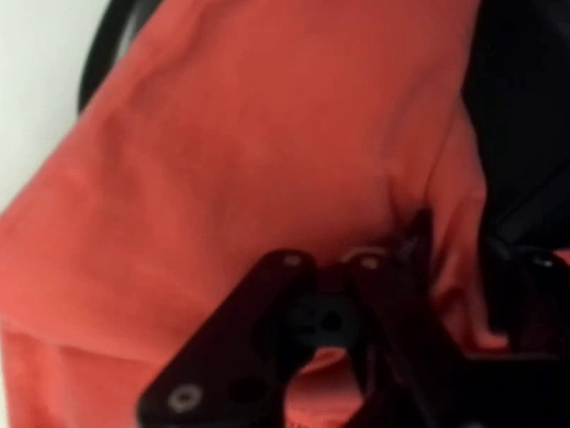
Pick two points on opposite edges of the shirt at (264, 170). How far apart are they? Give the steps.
Real span ~ 12.3 cm
Edge pixels: (31, 180), (479, 161)
Apparent span = sqrt((479 - 31)**2 + (180 - 161)**2) = 448 px
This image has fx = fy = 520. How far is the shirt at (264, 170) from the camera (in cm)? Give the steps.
Depth = focal length * real span / apparent span = 520 * 12.3 / 448 = 14.3 cm
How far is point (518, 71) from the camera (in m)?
0.164
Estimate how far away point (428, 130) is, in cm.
14.4
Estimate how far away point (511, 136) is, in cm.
16.9
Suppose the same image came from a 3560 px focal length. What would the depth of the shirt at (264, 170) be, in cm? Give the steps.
Depth = focal length * real span / apparent span = 3560 * 12.3 / 448 = 97.7 cm
